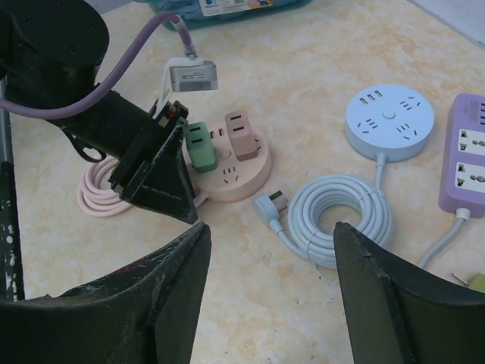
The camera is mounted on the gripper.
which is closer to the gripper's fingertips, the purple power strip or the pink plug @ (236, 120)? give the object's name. pink plug
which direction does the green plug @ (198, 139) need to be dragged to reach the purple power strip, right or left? right
